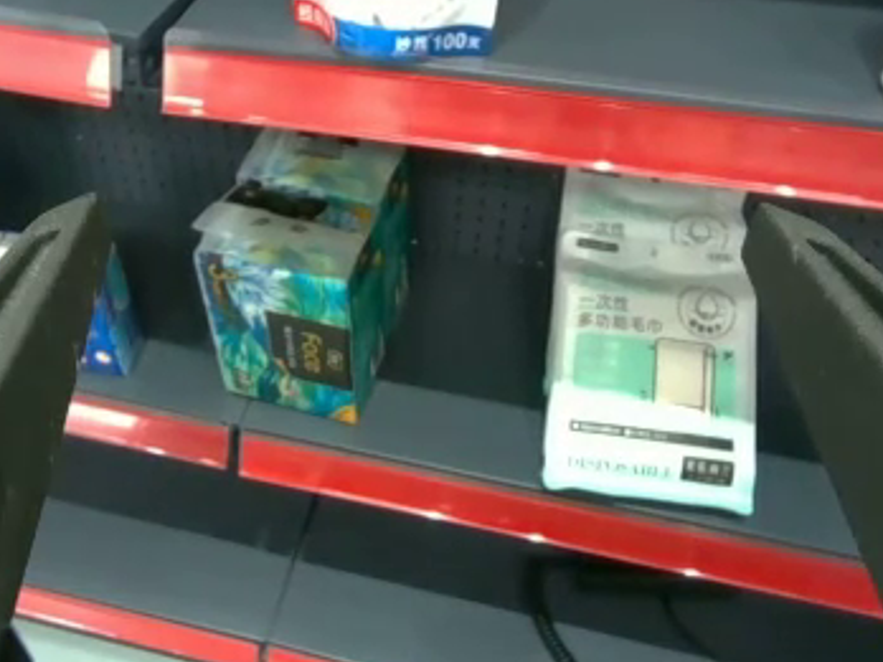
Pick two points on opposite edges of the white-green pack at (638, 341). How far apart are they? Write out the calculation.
Physical size ≈ 16.8 cm
Edges: (552, 338), (755, 347)
Size in pixels = sqrt((755 - 552)^2 + (347 - 338)^2) = 203 px
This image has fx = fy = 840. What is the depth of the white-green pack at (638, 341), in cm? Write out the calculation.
Distance = focal length * physical size / size in pixels = 840 * 16.8 / 203 = 69.5 cm
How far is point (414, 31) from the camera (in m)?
0.454
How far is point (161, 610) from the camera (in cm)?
92.6
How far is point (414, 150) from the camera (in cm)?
80.9
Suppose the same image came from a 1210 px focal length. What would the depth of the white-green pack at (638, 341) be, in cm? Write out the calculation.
Distance = focal length * physical size / size in pixels = 1210 * 16.8 / 203 = 100.1 cm
